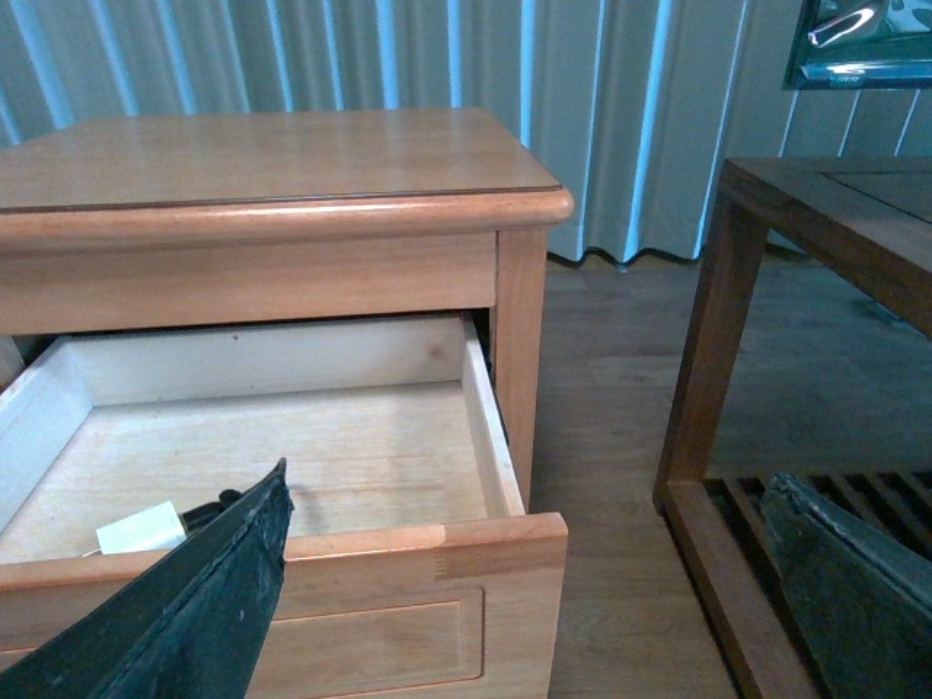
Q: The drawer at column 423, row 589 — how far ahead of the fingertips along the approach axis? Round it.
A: The drawer at column 423, row 589: 4 inches.
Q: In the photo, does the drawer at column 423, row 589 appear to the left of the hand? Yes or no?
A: yes
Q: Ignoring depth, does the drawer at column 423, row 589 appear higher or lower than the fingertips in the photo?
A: The drawer at column 423, row 589 is lower in the photo.
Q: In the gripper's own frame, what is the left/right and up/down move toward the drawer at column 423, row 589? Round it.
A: Move the gripper 1 inch to the left and 6 inches down.
